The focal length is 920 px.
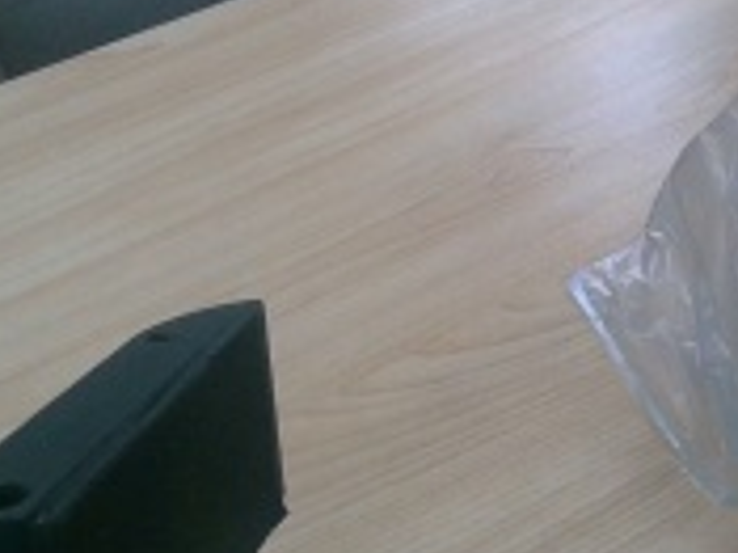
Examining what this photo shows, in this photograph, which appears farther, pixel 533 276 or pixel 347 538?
pixel 533 276

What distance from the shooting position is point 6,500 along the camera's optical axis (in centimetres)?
7.0

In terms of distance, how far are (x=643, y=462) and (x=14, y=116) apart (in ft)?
0.970

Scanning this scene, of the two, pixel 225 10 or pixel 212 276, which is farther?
pixel 225 10

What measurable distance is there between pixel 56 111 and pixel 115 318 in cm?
12.8

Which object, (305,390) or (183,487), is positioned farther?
(305,390)

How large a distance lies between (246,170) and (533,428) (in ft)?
0.519

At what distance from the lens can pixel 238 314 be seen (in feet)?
0.316

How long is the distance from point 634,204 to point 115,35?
150.7 cm

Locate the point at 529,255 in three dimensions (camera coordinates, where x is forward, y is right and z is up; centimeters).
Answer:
(28.8, 5.1, 0.7)

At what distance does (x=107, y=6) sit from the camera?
1.739 meters

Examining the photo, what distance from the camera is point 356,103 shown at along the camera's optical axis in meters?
0.365

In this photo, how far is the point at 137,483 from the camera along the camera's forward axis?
7.6 cm

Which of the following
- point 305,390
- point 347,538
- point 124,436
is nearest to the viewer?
point 124,436

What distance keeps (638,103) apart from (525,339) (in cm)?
11.7

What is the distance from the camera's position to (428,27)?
1.285ft

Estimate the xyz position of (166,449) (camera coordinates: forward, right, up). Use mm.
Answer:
(80, -16, -14)

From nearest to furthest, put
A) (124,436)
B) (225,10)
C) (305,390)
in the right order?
(124,436)
(305,390)
(225,10)

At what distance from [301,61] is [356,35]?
2.6cm

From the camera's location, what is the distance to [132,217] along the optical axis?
345mm

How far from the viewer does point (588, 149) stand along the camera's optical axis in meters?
0.317

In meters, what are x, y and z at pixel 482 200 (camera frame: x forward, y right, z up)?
(0.311, 0.039, 0.026)

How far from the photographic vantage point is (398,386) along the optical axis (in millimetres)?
265
